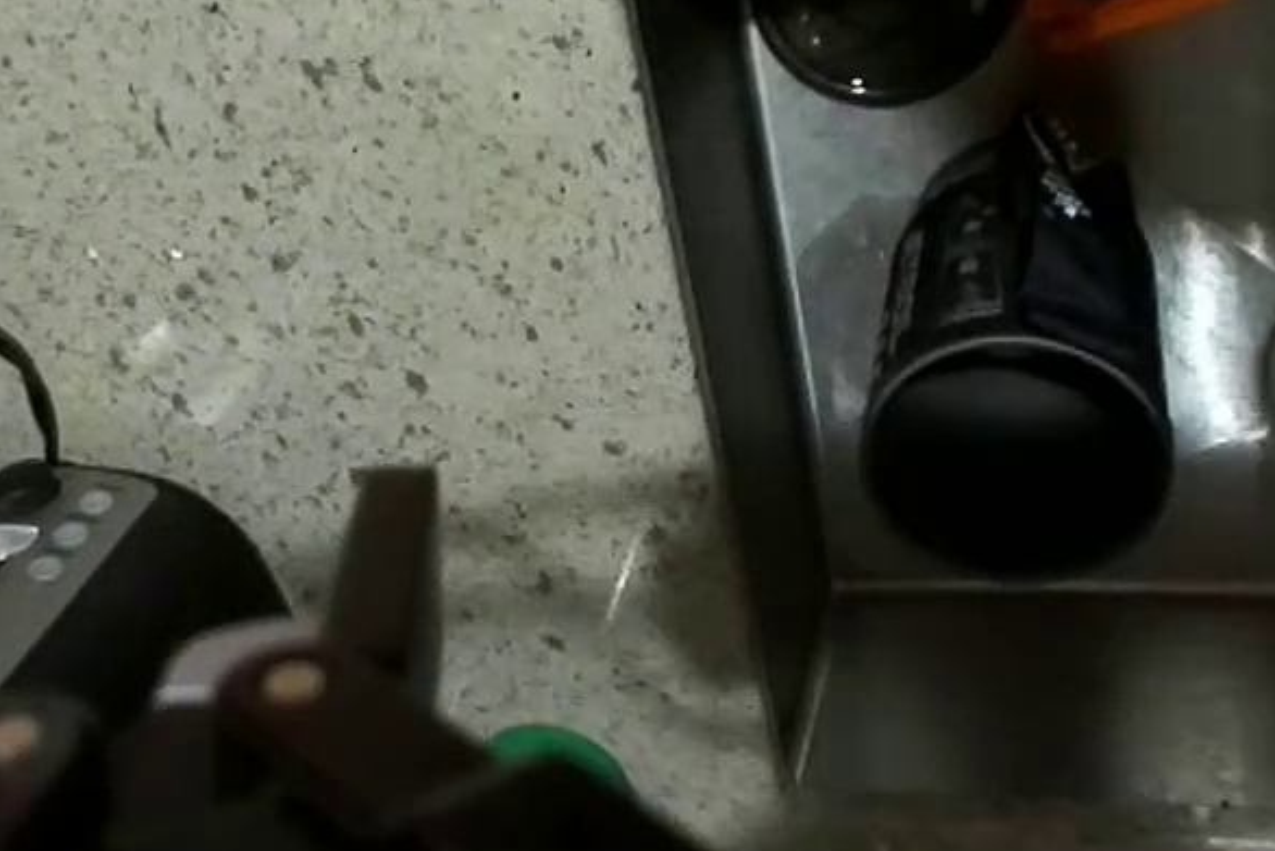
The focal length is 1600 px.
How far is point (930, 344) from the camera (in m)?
0.53
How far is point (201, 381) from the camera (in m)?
0.64
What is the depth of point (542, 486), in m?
0.62
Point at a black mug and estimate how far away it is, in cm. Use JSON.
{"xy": [1012, 416], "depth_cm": 54.3}
